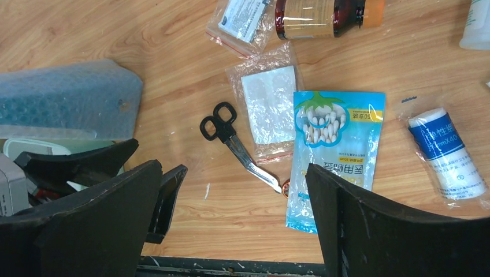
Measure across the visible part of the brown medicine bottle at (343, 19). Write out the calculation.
Physical span: about 9.7 cm
Edges: (275, 19), (381, 19)
Span in pixels = 381 - 275 = 106 px
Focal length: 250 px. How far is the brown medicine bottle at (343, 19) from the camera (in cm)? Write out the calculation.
Distance = focal length * physical span / span in pixels = 250 * 9.7 / 106 = 22.9 cm
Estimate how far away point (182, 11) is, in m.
0.346
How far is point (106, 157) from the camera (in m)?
0.300
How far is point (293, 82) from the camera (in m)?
0.291
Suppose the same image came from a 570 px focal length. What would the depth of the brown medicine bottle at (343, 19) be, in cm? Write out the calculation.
Distance = focal length * physical span / span in pixels = 570 * 9.7 / 106 = 52.2 cm
